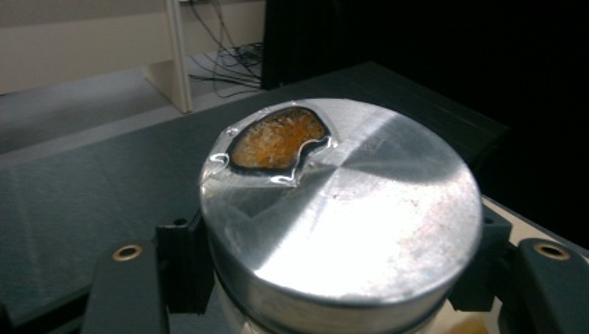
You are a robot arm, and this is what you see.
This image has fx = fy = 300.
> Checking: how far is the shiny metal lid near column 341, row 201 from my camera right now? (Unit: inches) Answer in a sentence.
The depth of the shiny metal lid near column 341, row 201 is 2.6 inches.
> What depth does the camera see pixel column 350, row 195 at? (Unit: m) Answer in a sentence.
The range from the camera to pixel column 350, row 195 is 0.068 meters.
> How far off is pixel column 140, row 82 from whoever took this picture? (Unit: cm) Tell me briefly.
The depth of pixel column 140, row 82 is 194.6 centimeters.
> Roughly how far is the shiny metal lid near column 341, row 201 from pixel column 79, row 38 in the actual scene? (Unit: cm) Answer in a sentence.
In the real scene, the shiny metal lid near column 341, row 201 and pixel column 79, row 38 are separated by 163.9 centimeters, point to point.
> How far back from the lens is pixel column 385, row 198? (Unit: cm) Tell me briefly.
Pixel column 385, row 198 is at a depth of 6.8 centimeters.
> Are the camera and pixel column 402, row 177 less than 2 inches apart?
no
